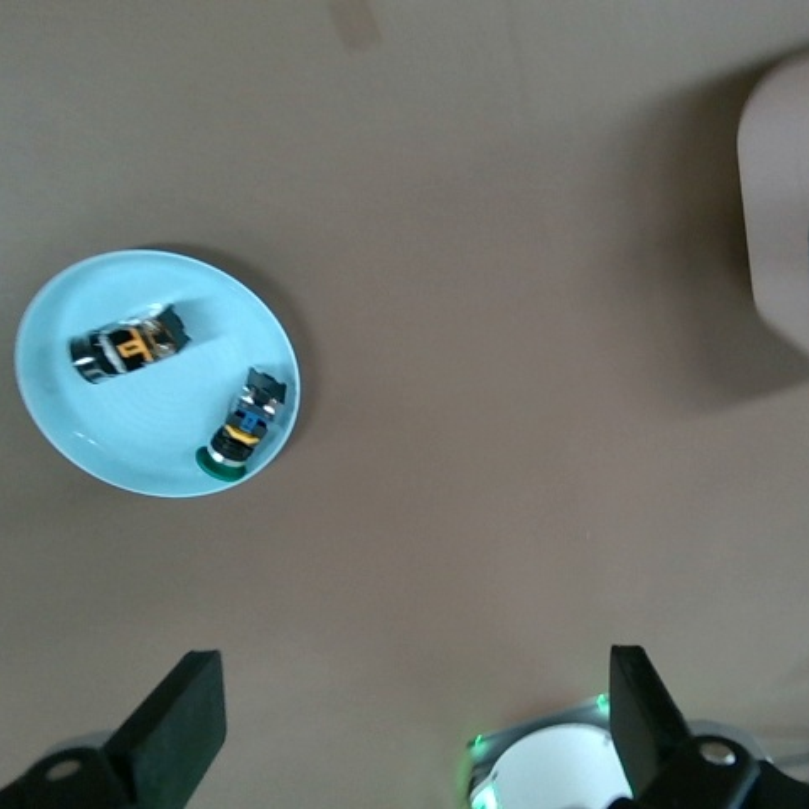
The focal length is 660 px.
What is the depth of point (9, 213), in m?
0.413
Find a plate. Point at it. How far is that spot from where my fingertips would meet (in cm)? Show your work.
Where the fingertips would meet: pixel (421, 658), depth ≈ 16.4 cm
Plate: pixel (132, 428), depth ≈ 48.3 cm
Forward = object depth - fingertip depth = 48.3 - 16.4 = 31.9 cm
Right of the fingertips ≈ -23.5 cm
Down from the fingertips ≈ -5.0 cm
Distance = sqrt(forward^2 + right^2 + down^2) = sqrt(31.9^2 + (-23.5)^2 + (-5.0)^2) = 39.9 cm
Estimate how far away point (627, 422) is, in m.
0.541
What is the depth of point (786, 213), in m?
0.382
